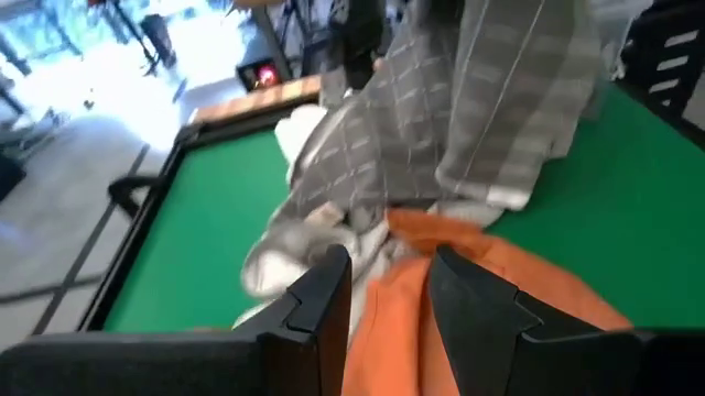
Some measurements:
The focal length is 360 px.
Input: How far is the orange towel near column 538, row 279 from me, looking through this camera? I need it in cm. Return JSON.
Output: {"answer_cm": 28.4}
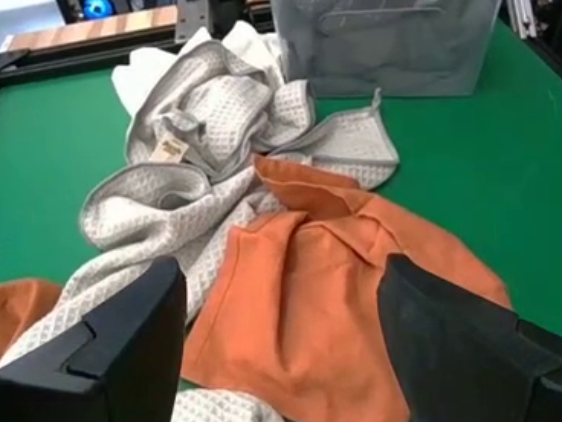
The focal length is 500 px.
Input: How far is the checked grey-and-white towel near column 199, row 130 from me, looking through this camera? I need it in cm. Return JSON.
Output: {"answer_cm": 46.7}
